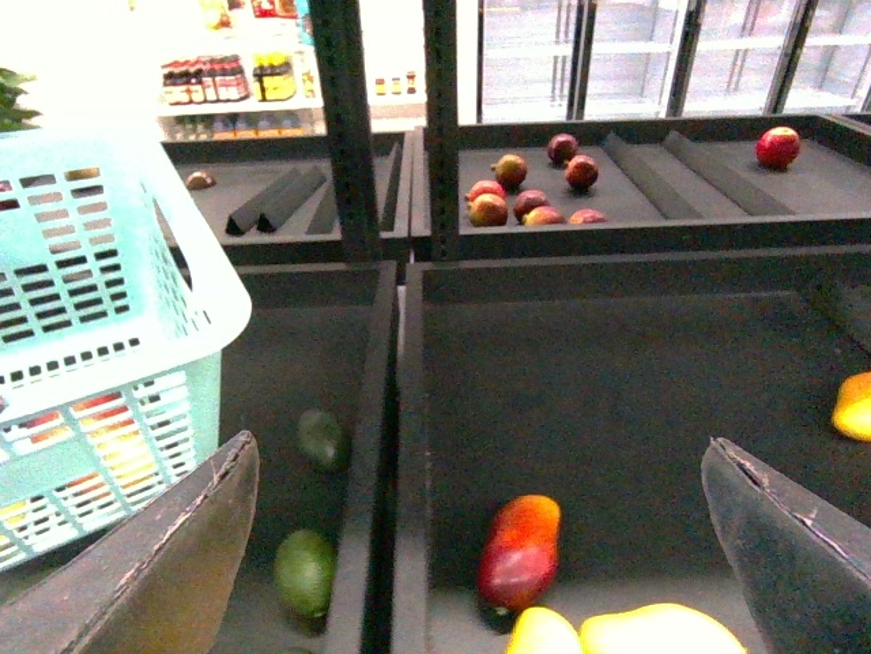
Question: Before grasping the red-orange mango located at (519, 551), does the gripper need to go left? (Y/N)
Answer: N

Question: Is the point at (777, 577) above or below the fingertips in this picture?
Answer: below

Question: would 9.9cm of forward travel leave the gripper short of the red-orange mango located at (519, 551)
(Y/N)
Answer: Y

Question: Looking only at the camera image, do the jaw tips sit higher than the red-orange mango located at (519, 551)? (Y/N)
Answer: Y

